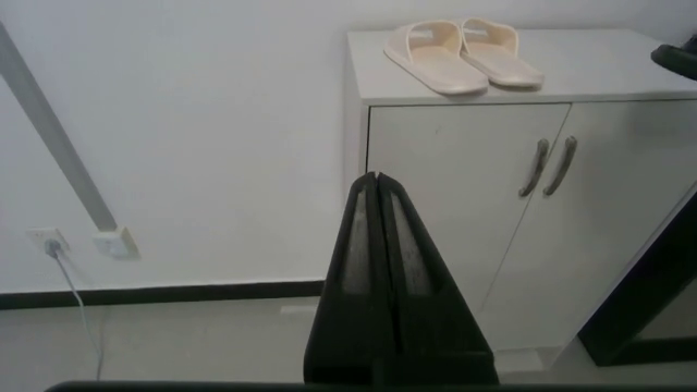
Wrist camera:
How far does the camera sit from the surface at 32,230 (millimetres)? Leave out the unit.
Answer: 708
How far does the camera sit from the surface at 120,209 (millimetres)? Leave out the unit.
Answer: 692
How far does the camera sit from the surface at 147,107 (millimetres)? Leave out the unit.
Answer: 569
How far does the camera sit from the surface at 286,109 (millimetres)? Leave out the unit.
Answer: 593
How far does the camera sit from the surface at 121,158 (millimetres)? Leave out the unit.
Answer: 622
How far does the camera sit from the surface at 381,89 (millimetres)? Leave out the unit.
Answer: 348
